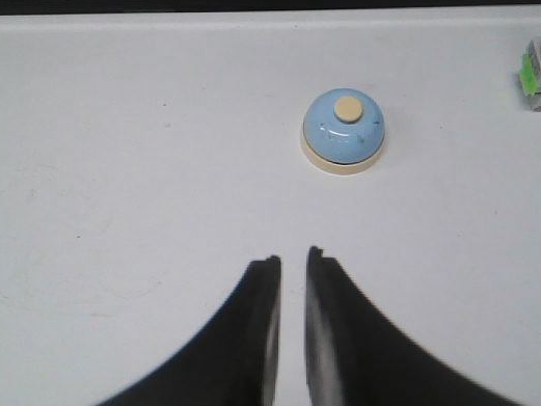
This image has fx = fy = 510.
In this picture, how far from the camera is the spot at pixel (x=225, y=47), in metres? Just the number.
0.427
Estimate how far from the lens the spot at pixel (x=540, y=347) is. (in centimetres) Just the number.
32.1
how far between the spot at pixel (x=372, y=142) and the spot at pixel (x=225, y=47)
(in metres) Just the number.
0.158
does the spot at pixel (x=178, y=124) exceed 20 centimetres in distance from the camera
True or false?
true
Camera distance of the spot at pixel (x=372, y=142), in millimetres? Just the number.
358
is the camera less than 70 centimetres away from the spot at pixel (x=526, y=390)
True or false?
true
